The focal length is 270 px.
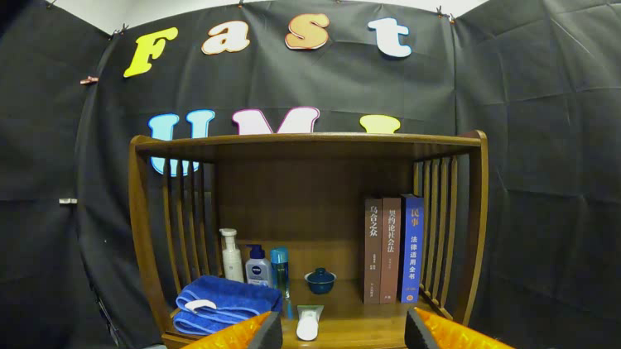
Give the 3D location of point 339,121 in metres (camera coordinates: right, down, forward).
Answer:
(0.111, -0.243, 1.045)

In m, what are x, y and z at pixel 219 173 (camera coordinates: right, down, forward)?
(-0.254, -0.009, 0.730)

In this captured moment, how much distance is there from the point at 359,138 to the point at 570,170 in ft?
2.38

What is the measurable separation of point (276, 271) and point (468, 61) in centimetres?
126.1

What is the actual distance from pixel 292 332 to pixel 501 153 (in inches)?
38.16

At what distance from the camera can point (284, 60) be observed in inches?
42.74

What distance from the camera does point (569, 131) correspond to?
54.1 cm

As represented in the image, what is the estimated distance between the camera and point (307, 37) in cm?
110.2

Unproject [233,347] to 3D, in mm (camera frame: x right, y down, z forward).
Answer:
(-37, 85, 92)

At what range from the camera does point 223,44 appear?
1.11 m

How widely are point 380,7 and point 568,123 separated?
1.09m

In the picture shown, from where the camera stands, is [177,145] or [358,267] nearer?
[177,145]

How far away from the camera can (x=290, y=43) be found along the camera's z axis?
109.9cm

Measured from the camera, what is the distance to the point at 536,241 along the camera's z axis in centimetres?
62.8

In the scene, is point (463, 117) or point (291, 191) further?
point (463, 117)

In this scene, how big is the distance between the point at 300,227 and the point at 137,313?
119.1cm

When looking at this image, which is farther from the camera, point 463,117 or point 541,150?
point 463,117

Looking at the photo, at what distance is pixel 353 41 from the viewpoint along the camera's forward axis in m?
1.09

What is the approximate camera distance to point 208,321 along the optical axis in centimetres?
37.9

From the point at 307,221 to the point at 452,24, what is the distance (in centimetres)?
138.4

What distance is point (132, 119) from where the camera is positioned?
1075mm

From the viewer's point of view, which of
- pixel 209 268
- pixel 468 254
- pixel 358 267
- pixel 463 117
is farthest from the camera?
pixel 463 117

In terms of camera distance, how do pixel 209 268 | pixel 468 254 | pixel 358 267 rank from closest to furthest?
pixel 468 254 < pixel 209 268 < pixel 358 267
